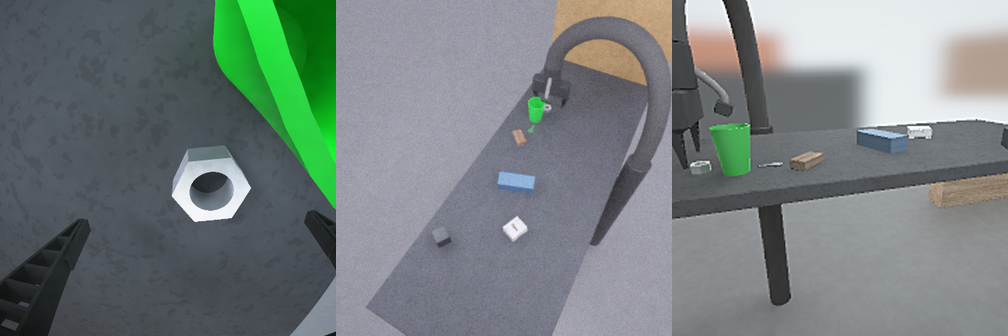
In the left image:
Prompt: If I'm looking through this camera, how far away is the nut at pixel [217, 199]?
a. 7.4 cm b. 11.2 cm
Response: b

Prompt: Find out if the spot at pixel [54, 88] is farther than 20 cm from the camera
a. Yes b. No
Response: b

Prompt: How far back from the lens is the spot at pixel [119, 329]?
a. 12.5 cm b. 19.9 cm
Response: b

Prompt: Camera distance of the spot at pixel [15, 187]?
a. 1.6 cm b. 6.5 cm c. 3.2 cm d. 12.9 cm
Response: d

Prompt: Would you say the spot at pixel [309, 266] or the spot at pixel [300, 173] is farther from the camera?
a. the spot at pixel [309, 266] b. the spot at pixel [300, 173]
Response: a

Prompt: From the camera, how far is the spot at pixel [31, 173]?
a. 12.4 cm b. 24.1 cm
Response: a

